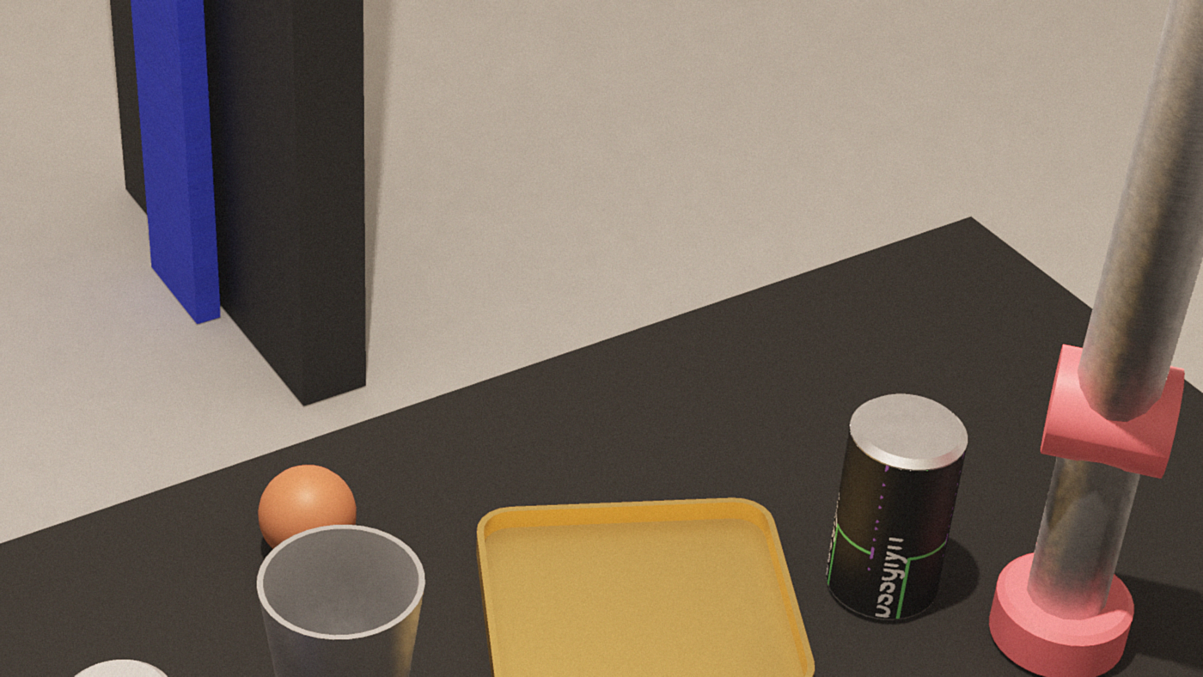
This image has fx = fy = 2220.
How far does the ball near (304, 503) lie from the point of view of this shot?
Looks like 1.27 m.

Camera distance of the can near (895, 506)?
Its depth is about 1.24 m.

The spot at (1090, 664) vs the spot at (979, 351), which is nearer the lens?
That would be the spot at (1090, 664).

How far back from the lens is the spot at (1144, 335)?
Somewhere near 1.11 m.

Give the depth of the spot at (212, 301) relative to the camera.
The camera is 2.94 m from the spot at (212, 301).

